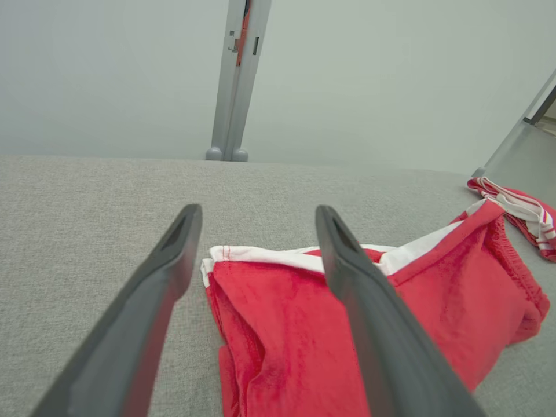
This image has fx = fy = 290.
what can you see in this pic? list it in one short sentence there's a red cloth item with white trim, another red and white cloth piece off to the right, a metal post at the back, and two dark gripper fingers.
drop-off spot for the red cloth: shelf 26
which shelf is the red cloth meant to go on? shelf 26
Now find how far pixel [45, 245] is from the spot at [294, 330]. approx. 215 mm
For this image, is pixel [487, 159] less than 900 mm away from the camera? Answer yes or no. no
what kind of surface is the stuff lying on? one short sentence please it's lying on a flat grey surface with a fine speckled texture.
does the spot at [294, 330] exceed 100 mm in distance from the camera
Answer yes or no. yes
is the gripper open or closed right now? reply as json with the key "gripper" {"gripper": "open"}
